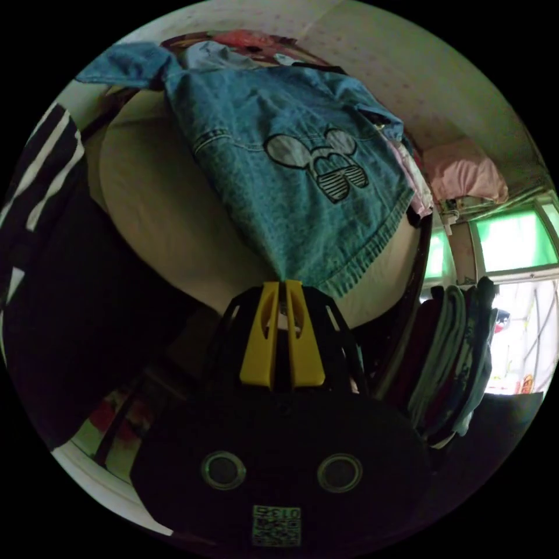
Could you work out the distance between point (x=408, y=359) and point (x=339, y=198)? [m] 0.362 m
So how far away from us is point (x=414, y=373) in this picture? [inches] 9.6 in
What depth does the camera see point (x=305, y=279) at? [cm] 24.9 cm
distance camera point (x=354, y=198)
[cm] 29.0 cm
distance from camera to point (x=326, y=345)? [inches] 2.9 in
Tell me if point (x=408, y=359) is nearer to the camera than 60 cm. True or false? true
